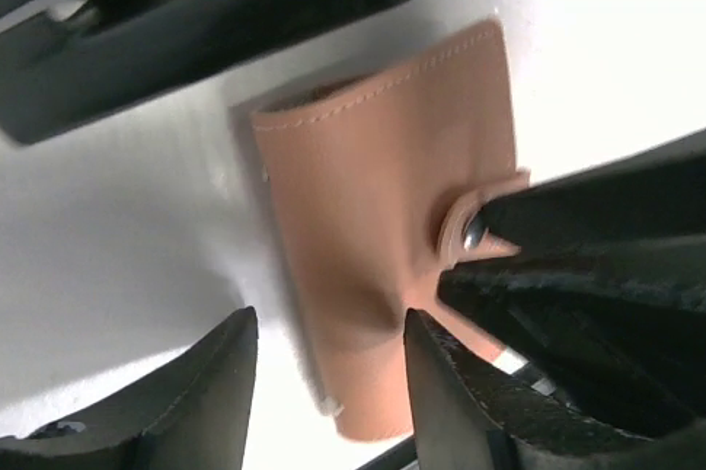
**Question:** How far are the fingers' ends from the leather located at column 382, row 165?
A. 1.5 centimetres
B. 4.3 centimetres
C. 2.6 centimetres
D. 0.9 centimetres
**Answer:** B. 4.3 centimetres

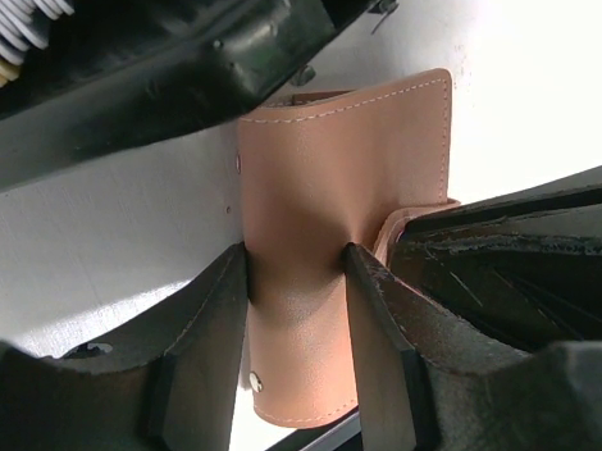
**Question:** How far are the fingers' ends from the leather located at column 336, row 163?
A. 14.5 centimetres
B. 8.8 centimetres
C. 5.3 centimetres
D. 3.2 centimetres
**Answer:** D. 3.2 centimetres

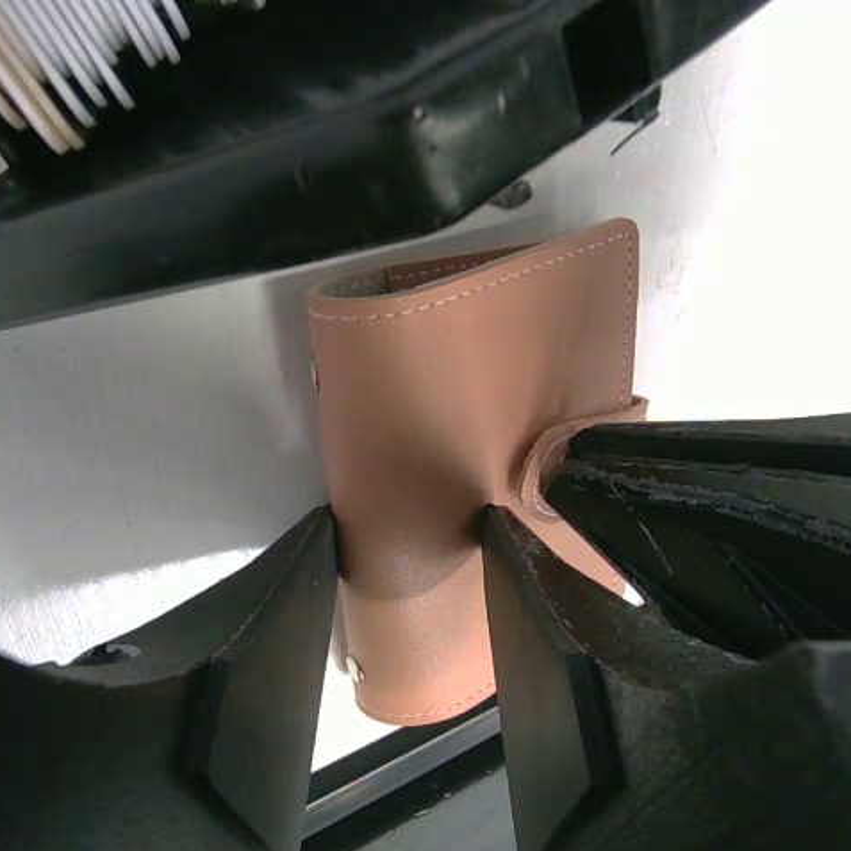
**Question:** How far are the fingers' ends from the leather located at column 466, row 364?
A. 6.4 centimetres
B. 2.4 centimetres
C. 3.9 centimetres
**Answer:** C. 3.9 centimetres

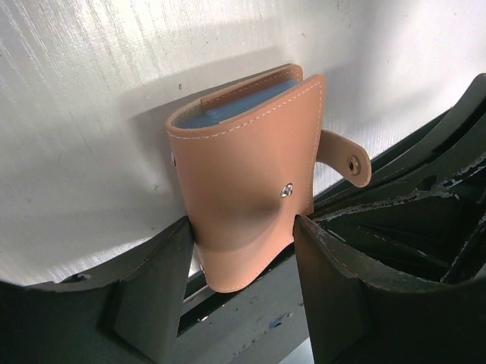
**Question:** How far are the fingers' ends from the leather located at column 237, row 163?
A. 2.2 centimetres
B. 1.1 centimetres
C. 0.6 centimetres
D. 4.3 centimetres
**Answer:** D. 4.3 centimetres

